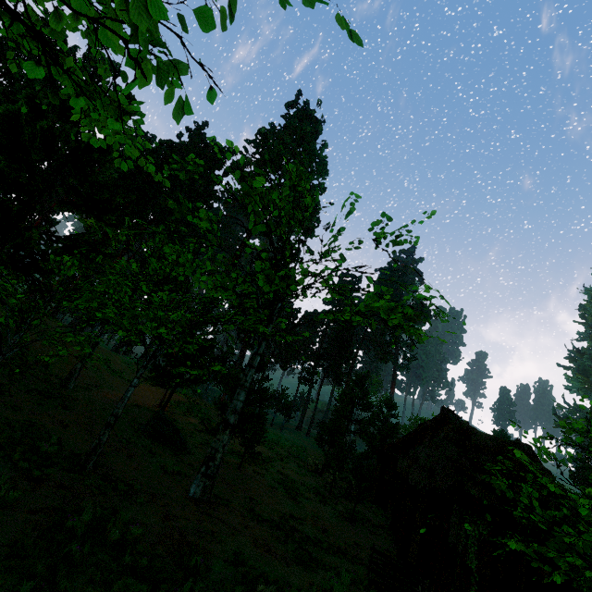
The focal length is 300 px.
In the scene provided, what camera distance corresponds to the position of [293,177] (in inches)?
403

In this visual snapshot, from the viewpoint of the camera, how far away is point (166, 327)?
26.7 feet

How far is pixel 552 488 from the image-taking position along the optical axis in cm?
471

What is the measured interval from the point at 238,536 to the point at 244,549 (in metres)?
0.87

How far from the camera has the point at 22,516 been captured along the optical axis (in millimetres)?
5891

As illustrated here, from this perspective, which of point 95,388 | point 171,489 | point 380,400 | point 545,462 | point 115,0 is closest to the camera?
point 115,0

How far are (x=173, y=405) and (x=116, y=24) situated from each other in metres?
33.2

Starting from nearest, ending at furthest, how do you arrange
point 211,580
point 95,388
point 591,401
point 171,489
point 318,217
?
point 591,401 < point 211,580 < point 171,489 < point 95,388 < point 318,217

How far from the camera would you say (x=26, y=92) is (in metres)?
11.1

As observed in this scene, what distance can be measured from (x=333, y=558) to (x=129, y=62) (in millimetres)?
14855

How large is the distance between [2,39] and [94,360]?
38.7 meters

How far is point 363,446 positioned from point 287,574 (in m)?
77.0

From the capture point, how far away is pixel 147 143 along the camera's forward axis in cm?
498

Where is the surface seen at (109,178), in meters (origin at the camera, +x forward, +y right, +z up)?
(14.12, -8.89, 5.62)

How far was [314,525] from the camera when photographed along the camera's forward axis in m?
13.6

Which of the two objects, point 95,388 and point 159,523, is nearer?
point 159,523

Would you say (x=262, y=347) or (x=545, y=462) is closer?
(x=545, y=462)

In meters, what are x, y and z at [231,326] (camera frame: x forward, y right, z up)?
(9.12, -1.98, -0.93)

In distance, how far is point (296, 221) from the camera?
14.0 m

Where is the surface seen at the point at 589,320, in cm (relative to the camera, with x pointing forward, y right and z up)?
(7781, 7720, -644)

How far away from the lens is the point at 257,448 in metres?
27.0

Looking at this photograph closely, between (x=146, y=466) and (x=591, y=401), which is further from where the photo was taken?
(x=146, y=466)

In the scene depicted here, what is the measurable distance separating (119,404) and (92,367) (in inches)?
849
